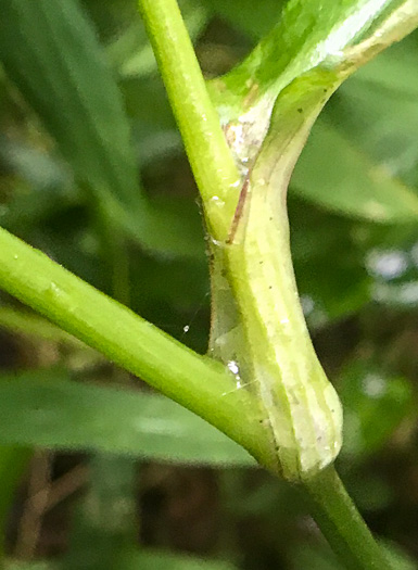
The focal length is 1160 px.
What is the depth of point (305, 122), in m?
0.048
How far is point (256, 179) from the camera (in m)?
0.049
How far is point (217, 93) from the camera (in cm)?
5.0
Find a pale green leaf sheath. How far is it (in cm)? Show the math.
Location: (278, 301)
Edges: (281, 96), (291, 477)
Apparent span = √((291 − 281)² + (477 − 96)²) = 381 px
True span ≈ 1.6 cm
Depth = focal length × true span ÷ apparent span = 1160 × 1.6 ÷ 381 = 4.9 cm
